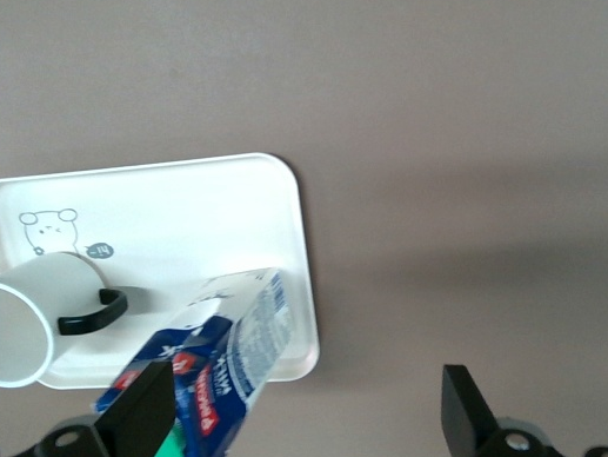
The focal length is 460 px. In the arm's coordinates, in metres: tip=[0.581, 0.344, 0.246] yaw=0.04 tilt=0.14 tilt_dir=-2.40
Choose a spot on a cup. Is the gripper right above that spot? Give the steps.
Cup: pixel (1, 338)
Spot straight below the gripper: (357, 220)
Gap right in the image ≈ -0.316 m
Gap up in the image ≈ -0.098 m
Image right, in the arm's axes = (cos(yaw), sin(yaw)) = (cos(0.04), sin(0.04)) = (0.999, 0.040)
Image up, in the arm's axes = (-sin(yaw), cos(yaw)) = (-0.040, 0.999)
Move = gap right × image right + gap up × image up = -0.316 × (0.999, 0.040) + (-0.098) × (-0.040, 0.999) = (-0.312, -0.111) m
Target = tip + move = (0.581, 0.344) + (-0.312, -0.111) = (0.269, 0.233) m
Distance to move = √((-0.312)² + (-0.111)²) = 0.331 m
Lined up (within 0.02 m)? 0.331 ≥ 0.02, so no
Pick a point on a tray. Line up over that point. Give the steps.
Tray: pixel (160, 226)
Spot straight below the gripper: (357, 220)
Gap right in the image ≈ -0.182 m
Gap up in the image ≈ -0.006 m
Image right, in the arm's axes = (cos(yaw), sin(yaw)) = (cos(0.04), sin(0.04)) = (0.999, 0.040)
Image up, in the arm's axes = (-sin(yaw), cos(yaw)) = (-0.040, 0.999)
Move = gap right × image right + gap up × image up = -0.182 × (0.999, 0.040) + (-0.006) × (-0.040, 0.999) = (-0.182, -0.013) m
Target = tip + move = (0.581, 0.344) + (-0.182, -0.013) = (0.399, 0.331) m
Distance to move = √((-0.182)² + (-0.013)²) = 0.182 m
Lined up before the move (within 0.02 m)? 0.182 ≥ 0.02, so no
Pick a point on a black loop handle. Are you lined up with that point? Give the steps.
Black loop handle: pixel (113, 299)
Spot straight below the gripper: (357, 220)
Gap right in the image ≈ -0.223 m
Gap up in the image ≈ -0.070 m
Image right, in the arm's axes = (cos(yaw), sin(yaw)) = (cos(0.04), sin(0.04)) = (0.999, 0.040)
Image up, in the arm's axes = (-sin(yaw), cos(yaw)) = (-0.040, 0.999)
Move = gap right × image right + gap up × image up = -0.223 × (0.999, 0.040) + (-0.070) × (-0.040, 0.999) = (-0.220, -0.079) m
Target = tip + move = (0.581, 0.344) + (-0.220, -0.079) = (0.361, 0.265) m
Distance to move = √((-0.220)² + (-0.079)²) = 0.234 m
Lined up (within 0.02 m)? 0.234 ≥ 0.02, so no
